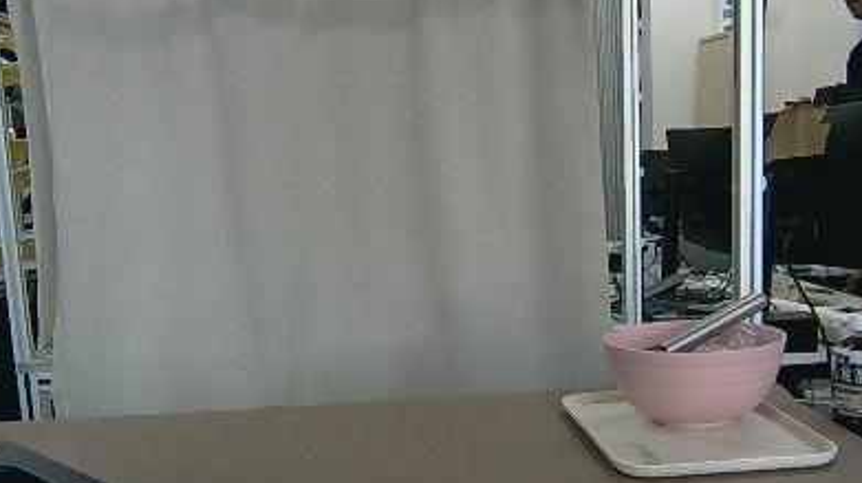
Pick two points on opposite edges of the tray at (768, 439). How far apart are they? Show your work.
Physical span ≈ 25.6 cm
Opposite edges: (584, 430), (835, 452)
Span in pixels = √((835 - 584)² + (452 - 430)²) = 252 px
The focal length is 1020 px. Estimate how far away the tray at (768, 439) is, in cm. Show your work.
Depth = focal length · physical span / span in pixels = 1020 · 25.6 / 252 = 103.6 cm
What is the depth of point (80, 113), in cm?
187.8
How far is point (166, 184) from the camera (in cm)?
188.7
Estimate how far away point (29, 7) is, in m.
1.907
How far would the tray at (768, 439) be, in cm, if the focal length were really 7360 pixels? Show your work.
Depth = focal length · physical span / span in pixels = 7360 · 25.6 / 252 = 747.7 cm
